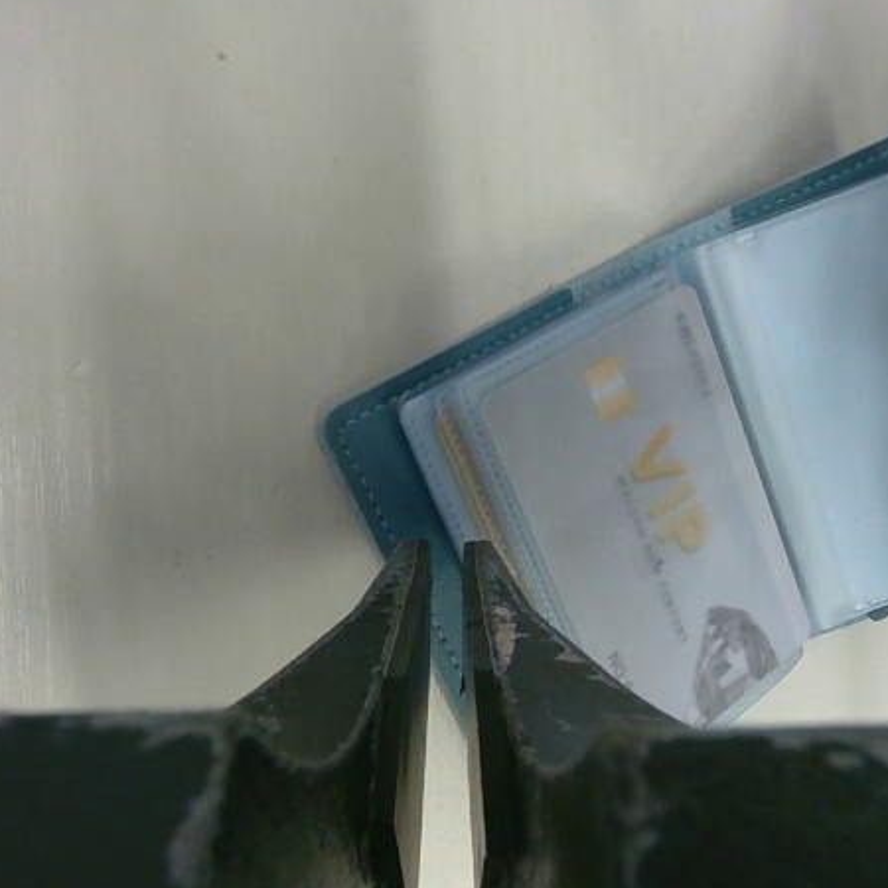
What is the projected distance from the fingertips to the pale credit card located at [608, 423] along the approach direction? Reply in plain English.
The forward offset of the pale credit card from the gripper's fingertips along the gripper's pointing direction is 1 inch.
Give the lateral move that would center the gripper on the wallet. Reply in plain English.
Laterally, the wallet lies away from the gripper tips by 2 inches to the right.
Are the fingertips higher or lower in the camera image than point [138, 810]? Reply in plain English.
The fingertips are higher in the camera image.
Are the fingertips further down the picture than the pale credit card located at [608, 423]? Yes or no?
Yes.
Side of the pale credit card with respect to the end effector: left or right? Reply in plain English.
Aligning the TCP with the pale credit card requires a shift to the right.
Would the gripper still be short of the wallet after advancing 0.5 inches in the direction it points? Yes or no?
Yes
